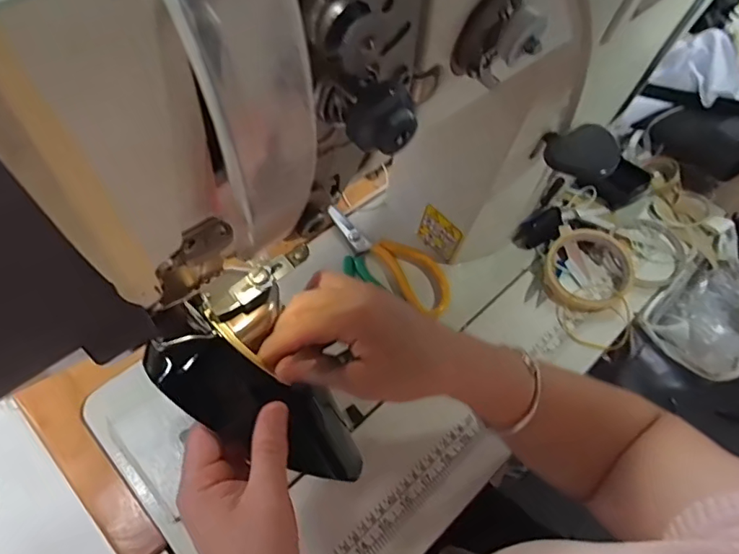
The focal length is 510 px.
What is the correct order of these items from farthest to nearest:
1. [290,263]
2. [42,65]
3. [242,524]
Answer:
1. [290,263]
2. [242,524]
3. [42,65]

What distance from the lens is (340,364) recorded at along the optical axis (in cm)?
31.3

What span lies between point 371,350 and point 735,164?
1.624 feet

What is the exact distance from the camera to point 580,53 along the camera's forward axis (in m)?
0.303

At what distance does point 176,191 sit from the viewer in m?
0.154

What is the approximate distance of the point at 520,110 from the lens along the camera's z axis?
0.378m

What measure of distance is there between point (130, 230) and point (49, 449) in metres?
0.385

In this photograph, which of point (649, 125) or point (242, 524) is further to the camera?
point (649, 125)

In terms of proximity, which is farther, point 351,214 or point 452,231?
point 351,214

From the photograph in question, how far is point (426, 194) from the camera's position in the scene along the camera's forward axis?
0.535m

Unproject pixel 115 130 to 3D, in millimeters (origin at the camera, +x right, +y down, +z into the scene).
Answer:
(-61, -35, 122)

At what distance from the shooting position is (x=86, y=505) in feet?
1.369

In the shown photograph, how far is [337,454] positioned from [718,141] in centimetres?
52.0

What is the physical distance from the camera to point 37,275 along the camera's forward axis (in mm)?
156

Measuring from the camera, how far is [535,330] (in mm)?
523

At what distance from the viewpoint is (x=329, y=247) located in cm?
55.1

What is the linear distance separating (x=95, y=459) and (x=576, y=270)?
1.646 ft

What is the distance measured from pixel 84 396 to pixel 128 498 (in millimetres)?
99

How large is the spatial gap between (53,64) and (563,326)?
0.504 meters

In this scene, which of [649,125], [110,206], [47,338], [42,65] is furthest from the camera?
[649,125]

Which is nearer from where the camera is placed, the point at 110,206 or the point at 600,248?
the point at 110,206

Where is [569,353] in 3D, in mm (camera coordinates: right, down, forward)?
(200, 76, 512)

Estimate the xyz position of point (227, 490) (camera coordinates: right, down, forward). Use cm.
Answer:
(-8.1, 12.2, 29.0)
